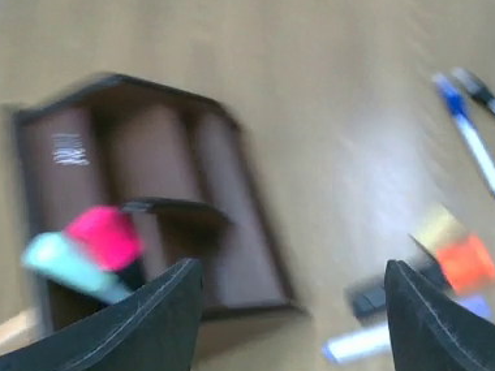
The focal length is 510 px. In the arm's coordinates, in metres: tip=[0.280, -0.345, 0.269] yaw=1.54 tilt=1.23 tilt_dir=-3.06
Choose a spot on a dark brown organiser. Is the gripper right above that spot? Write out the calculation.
Dark brown organiser: pixel (142, 146)
Spot straight below the gripper: (412, 342)
Error right in the picture ~ -0.175 m
Error up in the picture ~ 0.138 m
Picture right, in the arm's axes = (cos(yaw), sin(yaw)) = (cos(1.54), sin(1.54)) = (0.031, 1.000)
Picture up, in the arm's axes = (-sin(yaw), cos(yaw)) = (-1.000, 0.031)
Move = error right * picture right + error up * picture up = -0.175 * (0.031, 1.000) + 0.138 * (-1.000, 0.031) = (-0.143, -0.171) m
New position = tip + move = (0.280, -0.345) + (-0.143, -0.171) = (0.137, -0.516) m
Length of the move = sqrt((-0.143)**2 + (-0.171)**2) = 0.223 m
Lined up (within 0.02 m)? 0.223 >= 0.02, so no
